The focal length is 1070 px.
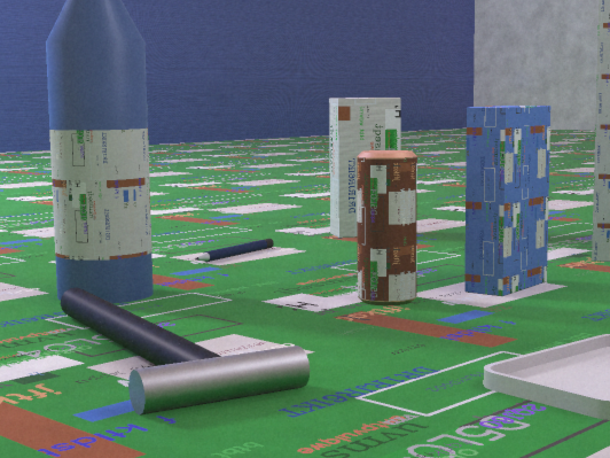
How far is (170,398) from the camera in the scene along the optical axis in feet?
2.069

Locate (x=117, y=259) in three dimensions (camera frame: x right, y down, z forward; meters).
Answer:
(-0.168, 0.028, 0.966)

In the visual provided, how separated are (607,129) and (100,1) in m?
0.549

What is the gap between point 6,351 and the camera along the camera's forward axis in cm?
79.3

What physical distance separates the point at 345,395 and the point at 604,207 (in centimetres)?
59.1

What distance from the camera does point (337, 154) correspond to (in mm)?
1371

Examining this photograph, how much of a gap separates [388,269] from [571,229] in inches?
23.03

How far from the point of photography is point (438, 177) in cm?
231.5

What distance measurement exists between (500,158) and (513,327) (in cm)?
18.2

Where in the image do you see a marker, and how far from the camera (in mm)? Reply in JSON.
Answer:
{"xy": [235, 250], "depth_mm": 1233}

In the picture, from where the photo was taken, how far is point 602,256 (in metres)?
1.168

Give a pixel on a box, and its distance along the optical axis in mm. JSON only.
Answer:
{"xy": [507, 198], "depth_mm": 971}

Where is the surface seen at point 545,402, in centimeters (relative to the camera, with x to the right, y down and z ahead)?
(14.5, 10.4, 64.2)

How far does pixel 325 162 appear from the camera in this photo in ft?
9.285

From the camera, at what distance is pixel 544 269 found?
3.420 feet

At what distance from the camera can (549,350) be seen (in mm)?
728
